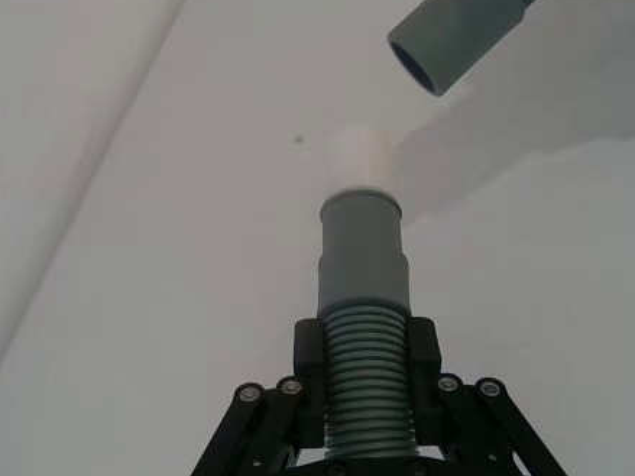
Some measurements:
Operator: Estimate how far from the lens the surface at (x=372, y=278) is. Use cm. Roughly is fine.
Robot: approximately 14 cm
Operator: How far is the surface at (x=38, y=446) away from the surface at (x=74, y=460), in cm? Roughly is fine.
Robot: approximately 2 cm
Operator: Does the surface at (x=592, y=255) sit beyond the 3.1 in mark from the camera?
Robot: yes
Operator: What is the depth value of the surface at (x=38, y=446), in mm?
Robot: approximately 213 mm
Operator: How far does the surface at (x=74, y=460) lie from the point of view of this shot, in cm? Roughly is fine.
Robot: approximately 20 cm
